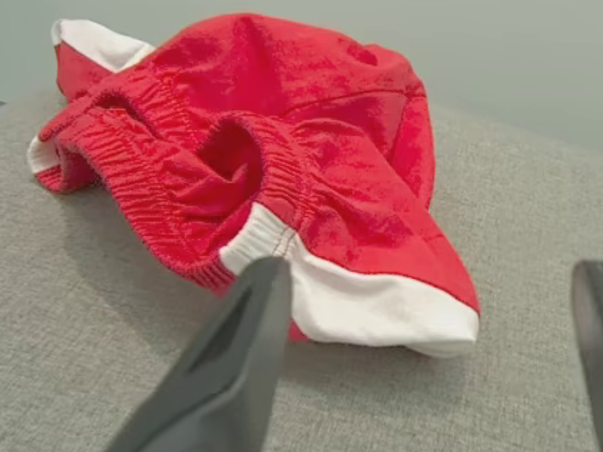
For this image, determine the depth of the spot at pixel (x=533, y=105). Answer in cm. It's about 76.1 centimeters away.
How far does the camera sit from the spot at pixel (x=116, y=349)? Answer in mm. I'd say 256 millimeters.
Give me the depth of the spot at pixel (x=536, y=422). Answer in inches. I'd estimate 9.5 inches.
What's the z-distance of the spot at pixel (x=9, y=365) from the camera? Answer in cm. Approximately 24.9 centimeters.
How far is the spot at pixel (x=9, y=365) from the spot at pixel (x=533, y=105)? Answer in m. They're about 0.650 meters apart.
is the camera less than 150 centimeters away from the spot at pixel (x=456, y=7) Yes
